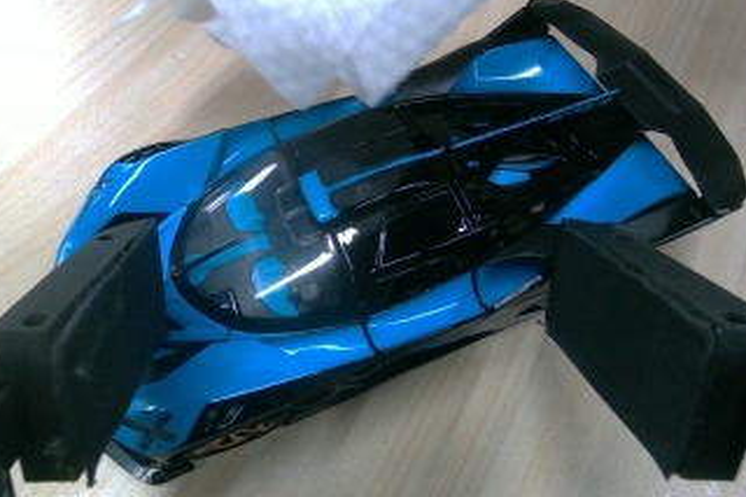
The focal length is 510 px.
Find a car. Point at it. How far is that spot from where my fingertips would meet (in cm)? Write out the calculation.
Where the fingertips would meet: pixel (351, 250), depth ≈ 11.4 cm
Car: pixel (360, 220), depth ≈ 9.1 cm
Forward = object depth − fingertip depth = 9.1 − 11.4 = -2.3 cm
Right of the fingertips ≈ 0.0 cm
Down from the fingertips ≈ -0.7 cm
Straight-line distance = √(forward² + right² + down²) = √((-2.3)² + 0.0² + (-0.7)²) = 2.4 cm
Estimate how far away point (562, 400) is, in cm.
11.2
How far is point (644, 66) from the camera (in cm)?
10.1
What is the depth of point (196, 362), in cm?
8.7
